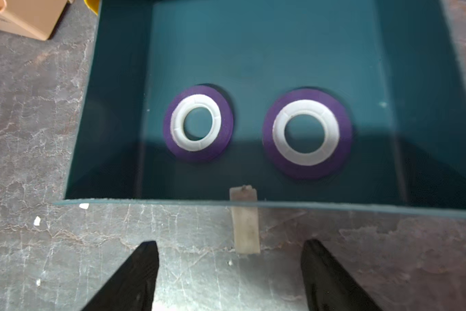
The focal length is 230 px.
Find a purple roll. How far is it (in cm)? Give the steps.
Location: (320, 163)
Edges: (307, 88), (307, 179)
Size in pixels = 179 - 88 = 91 px
True size ≈ 5.5 cm
Depth = focal length · true size / size in pixels = 230 · 5.5 / 91 = 13.9 cm
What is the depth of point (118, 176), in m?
0.159
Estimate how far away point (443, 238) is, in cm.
12.4
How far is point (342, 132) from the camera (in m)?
0.142
